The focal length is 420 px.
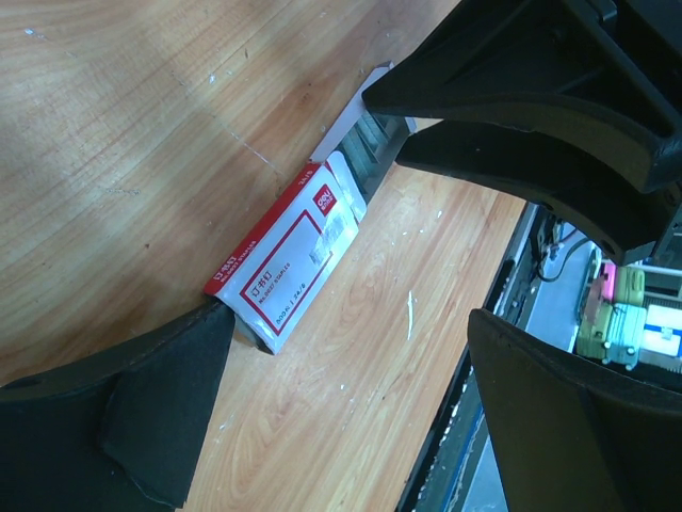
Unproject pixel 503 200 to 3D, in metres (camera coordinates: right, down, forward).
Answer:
(0.146, -0.056, 0.389)

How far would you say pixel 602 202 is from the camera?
0.169 meters

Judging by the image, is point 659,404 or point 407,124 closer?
point 659,404

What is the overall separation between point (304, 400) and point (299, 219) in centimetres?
9.1

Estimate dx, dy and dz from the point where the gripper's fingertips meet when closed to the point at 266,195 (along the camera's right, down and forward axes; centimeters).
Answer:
(-3.0, -4.3, 1.2)

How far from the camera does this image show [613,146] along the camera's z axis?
0.120 m

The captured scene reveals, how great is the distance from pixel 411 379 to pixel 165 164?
0.222 m

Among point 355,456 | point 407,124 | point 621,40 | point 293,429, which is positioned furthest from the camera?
point 355,456

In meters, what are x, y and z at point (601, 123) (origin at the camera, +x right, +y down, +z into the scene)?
(0.072, -0.039, 0.117)

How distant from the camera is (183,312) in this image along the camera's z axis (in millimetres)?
140

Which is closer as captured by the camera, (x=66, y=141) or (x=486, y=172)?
(x=66, y=141)

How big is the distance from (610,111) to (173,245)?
136 millimetres

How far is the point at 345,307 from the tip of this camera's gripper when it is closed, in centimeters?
6.5

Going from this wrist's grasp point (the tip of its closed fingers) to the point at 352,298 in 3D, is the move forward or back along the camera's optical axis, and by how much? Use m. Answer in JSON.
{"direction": "forward", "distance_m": 0.068}

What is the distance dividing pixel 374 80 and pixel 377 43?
0.019m

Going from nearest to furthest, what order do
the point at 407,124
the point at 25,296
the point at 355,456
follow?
1. the point at 25,296
2. the point at 407,124
3. the point at 355,456

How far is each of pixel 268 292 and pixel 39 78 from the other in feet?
0.292

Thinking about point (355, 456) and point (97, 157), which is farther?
point (355, 456)

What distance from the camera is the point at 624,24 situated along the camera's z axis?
0.132 metres

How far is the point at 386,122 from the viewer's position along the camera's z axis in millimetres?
202

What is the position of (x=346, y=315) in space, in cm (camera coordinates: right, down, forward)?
(0.0, 2.9, 21.6)

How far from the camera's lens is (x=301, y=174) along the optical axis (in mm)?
169

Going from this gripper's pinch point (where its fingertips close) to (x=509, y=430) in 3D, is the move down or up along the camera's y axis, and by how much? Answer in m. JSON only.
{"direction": "down", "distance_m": 0.026}

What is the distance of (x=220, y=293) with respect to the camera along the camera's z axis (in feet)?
0.454

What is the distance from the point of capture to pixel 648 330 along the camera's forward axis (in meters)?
4.031

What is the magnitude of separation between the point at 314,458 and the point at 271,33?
0.194 m

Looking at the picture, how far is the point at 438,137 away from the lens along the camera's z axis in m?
0.212
